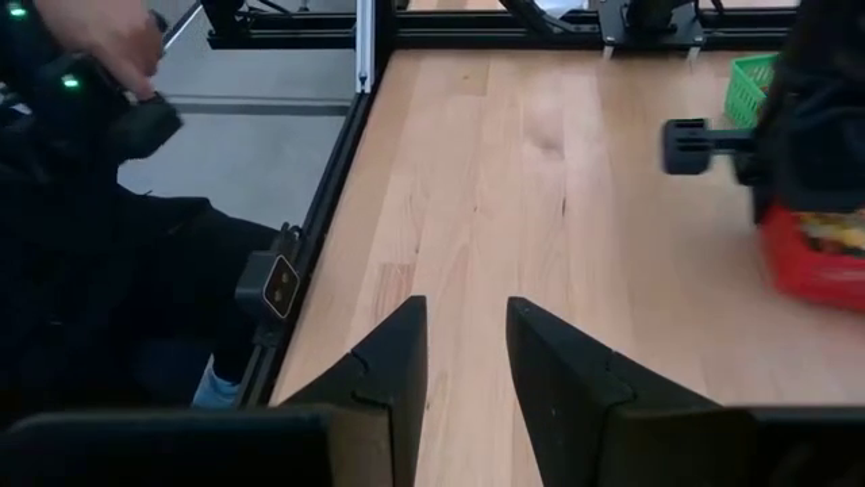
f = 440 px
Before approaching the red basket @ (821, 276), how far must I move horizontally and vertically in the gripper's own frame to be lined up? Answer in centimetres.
Right 28.5 cm, down 8.5 cm.
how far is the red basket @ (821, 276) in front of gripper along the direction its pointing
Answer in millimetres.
About 204 mm.
